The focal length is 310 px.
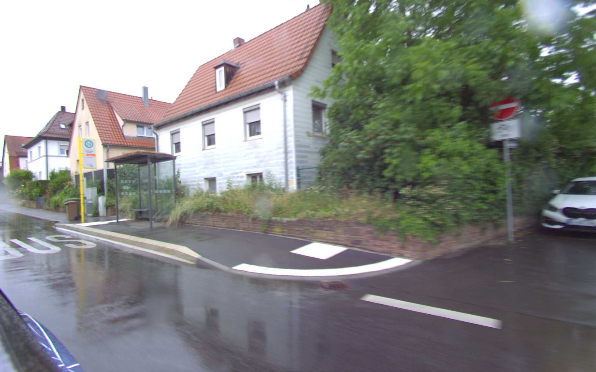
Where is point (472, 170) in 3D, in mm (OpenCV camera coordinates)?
(3607, -294, 6224)

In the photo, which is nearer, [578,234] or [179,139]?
[578,234]

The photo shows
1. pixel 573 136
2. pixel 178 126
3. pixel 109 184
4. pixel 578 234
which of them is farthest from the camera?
pixel 109 184

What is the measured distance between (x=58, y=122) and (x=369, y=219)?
44.3m

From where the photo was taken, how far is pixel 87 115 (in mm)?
24265

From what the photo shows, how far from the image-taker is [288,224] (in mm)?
8128

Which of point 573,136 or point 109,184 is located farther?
point 109,184

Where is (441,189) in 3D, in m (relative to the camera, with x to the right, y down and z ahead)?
(2.90, 0.09, 6.07)

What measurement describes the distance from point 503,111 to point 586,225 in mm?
3205

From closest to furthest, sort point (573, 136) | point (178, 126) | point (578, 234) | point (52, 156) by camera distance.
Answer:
1. point (578, 234)
2. point (573, 136)
3. point (178, 126)
4. point (52, 156)

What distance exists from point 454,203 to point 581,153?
7.45 meters

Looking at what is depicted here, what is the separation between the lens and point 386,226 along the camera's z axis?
636 cm

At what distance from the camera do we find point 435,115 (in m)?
6.59

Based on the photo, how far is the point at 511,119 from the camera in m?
7.18

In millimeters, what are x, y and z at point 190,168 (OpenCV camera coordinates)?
(-4900, -782, 14801)

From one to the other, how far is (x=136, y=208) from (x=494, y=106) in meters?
13.5

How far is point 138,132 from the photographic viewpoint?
81.9ft

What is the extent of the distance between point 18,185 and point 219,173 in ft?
119

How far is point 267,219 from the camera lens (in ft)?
28.3

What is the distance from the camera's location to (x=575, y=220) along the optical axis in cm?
738

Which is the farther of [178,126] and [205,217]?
[178,126]

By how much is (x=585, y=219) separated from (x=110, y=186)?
65.2 ft

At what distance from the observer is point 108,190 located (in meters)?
17.5
